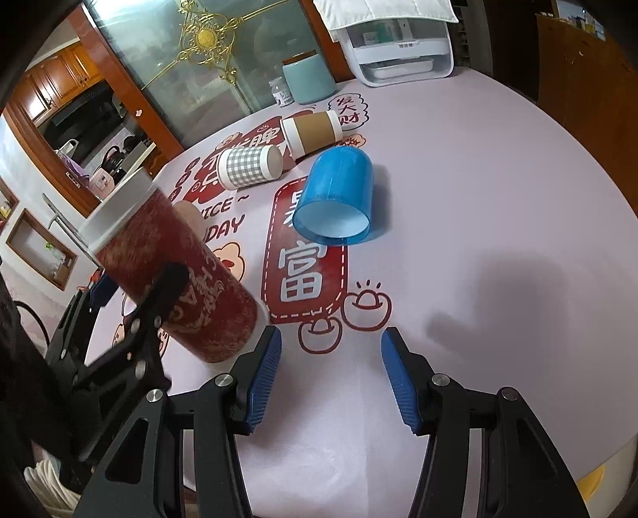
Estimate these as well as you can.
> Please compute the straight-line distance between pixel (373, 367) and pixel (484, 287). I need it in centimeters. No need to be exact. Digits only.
11
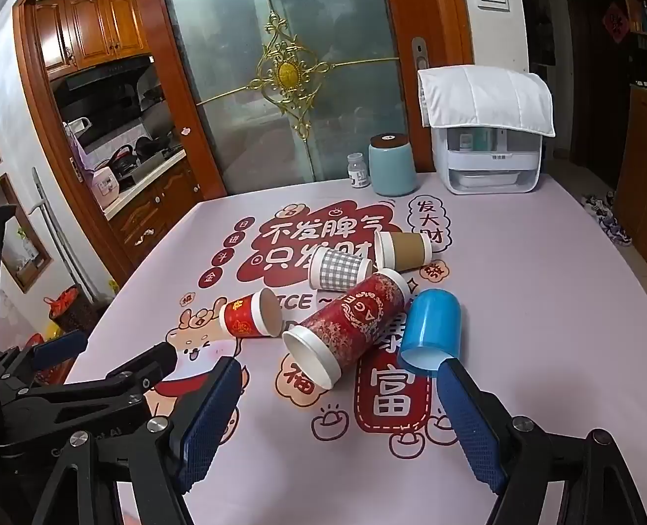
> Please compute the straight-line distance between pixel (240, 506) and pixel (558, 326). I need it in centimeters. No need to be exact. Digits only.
49
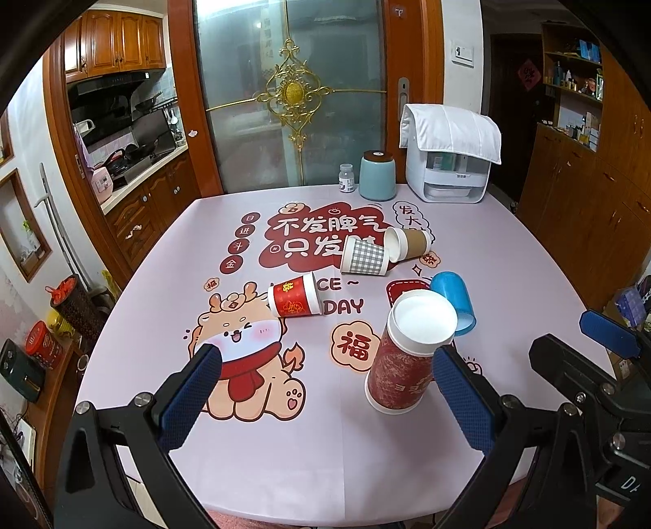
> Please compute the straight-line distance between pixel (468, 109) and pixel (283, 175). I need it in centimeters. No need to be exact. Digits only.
73
